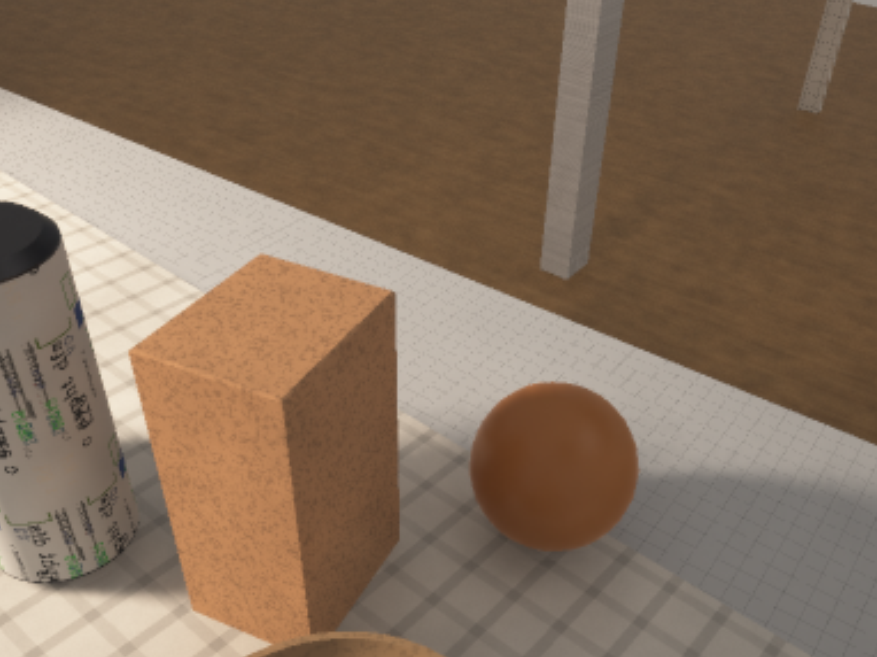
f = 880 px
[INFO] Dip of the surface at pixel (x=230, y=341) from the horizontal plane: 0°
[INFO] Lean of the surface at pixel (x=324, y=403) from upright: 0°
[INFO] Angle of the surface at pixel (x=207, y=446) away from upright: 0°
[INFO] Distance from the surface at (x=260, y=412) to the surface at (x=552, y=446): 11.3 cm
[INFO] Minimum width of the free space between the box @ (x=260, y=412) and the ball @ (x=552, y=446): 2.8 cm
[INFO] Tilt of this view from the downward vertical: 56°
